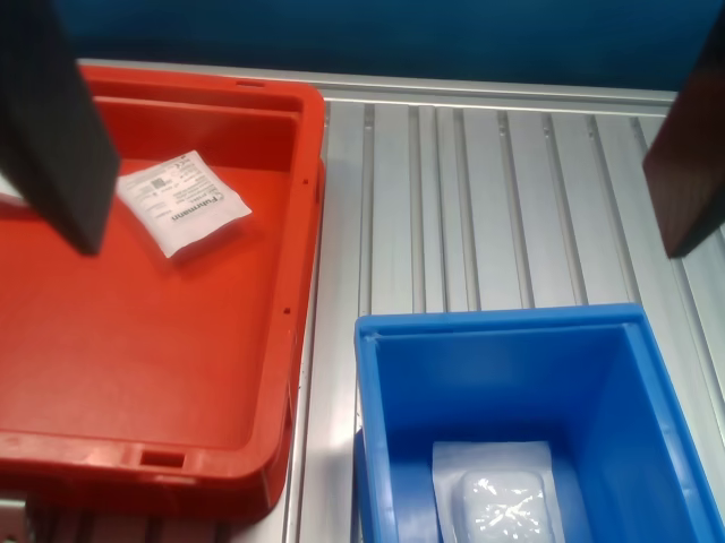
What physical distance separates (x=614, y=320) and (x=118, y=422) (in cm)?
30.3

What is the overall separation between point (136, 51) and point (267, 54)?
0.13 metres

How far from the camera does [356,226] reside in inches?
21.46

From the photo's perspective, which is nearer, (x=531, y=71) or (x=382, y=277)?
(x=382, y=277)

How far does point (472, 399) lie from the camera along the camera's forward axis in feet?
1.34

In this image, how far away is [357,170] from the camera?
58.1cm

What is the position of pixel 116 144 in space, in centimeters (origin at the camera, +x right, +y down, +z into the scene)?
(-19.7, -9.6, 55.5)

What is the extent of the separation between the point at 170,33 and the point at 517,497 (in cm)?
52.3

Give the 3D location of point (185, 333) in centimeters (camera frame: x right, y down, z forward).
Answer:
(-12.2, 4.8, 47.7)

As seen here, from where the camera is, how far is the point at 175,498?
378 millimetres

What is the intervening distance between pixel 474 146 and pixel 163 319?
0.30 m

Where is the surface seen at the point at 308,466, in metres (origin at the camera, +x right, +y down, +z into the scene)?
(-0.034, 0.126, 0.431)

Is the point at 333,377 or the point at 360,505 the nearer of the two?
the point at 360,505

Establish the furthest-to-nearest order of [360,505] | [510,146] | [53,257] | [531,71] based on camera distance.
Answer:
1. [531,71]
2. [510,146]
3. [53,257]
4. [360,505]

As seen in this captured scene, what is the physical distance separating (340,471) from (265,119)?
264 mm

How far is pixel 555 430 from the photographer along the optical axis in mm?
447

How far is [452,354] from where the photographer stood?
1.198 feet

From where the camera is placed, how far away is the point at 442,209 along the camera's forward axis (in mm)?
561

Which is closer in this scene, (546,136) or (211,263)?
(211,263)

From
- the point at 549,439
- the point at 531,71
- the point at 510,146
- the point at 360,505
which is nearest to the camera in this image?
the point at 360,505

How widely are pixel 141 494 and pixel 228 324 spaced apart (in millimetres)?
138

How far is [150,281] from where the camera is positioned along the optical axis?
49.9 cm

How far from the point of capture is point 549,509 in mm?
401
